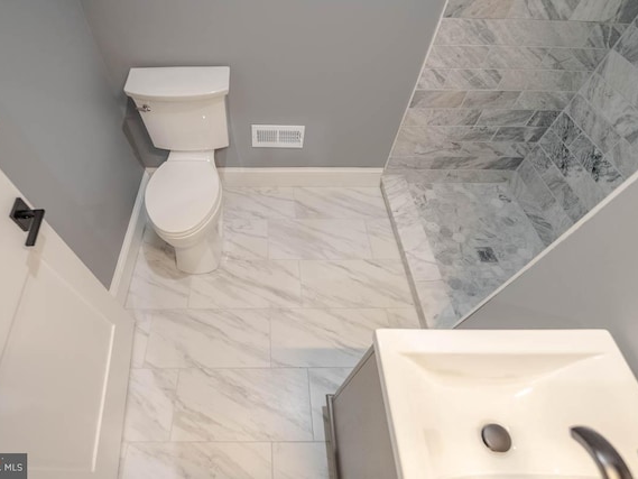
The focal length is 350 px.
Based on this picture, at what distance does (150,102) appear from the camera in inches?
59.7

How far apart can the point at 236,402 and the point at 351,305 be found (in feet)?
2.25

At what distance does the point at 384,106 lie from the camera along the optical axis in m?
1.85

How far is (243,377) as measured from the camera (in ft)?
4.85

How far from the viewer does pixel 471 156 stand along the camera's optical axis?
7.10ft

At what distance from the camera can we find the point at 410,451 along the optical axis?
24.7 inches

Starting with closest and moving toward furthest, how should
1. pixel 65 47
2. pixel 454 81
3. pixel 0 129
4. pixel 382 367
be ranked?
1. pixel 382 367
2. pixel 0 129
3. pixel 65 47
4. pixel 454 81

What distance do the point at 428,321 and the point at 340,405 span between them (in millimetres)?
653

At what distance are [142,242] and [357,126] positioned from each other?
4.35 feet

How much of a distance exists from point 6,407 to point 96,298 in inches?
18.7

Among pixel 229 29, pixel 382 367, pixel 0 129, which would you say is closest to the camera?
pixel 382 367

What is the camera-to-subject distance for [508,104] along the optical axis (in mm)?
1900

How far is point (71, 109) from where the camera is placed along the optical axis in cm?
127

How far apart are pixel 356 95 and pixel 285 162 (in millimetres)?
563

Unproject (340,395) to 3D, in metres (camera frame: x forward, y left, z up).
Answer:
(1.23, -0.07, -0.55)

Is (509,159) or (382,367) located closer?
(382,367)

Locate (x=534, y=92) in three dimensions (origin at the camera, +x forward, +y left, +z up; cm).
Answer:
(186, -112, 76)

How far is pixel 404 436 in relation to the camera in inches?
25.2

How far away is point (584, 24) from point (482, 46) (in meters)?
0.43

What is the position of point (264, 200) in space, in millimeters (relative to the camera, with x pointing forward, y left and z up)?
(2123, 336, 240)

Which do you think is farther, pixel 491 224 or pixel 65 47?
pixel 491 224

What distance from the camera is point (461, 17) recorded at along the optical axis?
5.02 ft
